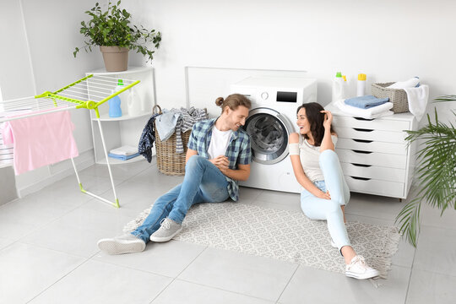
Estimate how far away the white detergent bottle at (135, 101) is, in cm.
427.7
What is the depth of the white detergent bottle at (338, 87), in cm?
358.4
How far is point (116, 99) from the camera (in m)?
4.254
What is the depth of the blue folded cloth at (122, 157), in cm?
443.8
